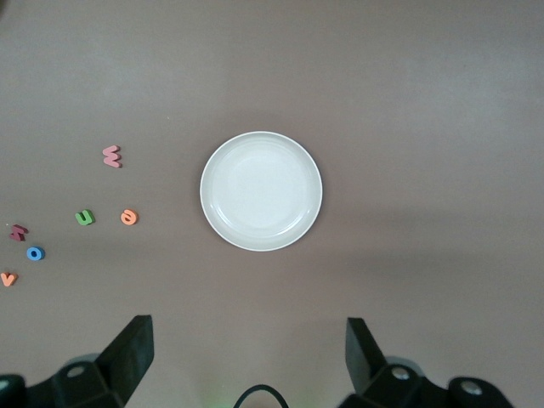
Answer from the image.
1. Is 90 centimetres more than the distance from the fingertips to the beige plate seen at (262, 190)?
Yes.
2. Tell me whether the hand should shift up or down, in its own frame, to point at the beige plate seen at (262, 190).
Up.
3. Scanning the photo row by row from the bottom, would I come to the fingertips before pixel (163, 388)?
No.
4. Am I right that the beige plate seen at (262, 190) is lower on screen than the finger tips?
No.
